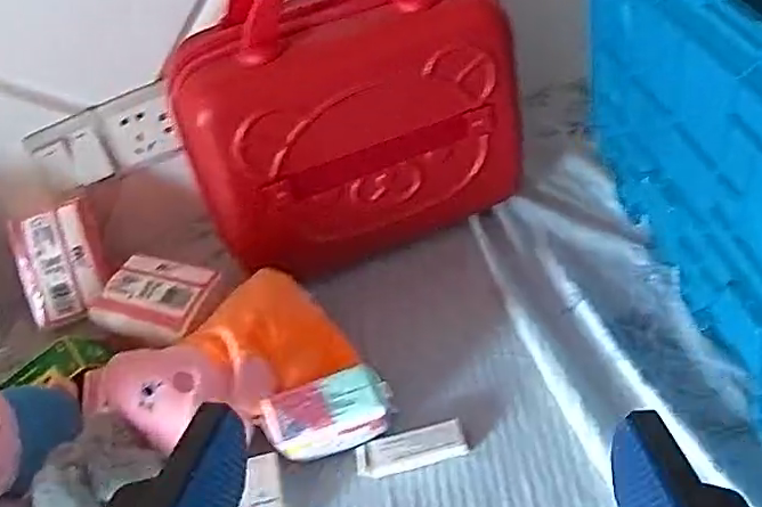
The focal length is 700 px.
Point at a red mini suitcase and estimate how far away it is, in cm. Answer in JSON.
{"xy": [351, 117], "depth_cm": 55.3}
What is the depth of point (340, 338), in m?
0.544
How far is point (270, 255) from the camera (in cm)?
60.6
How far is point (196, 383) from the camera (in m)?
0.480
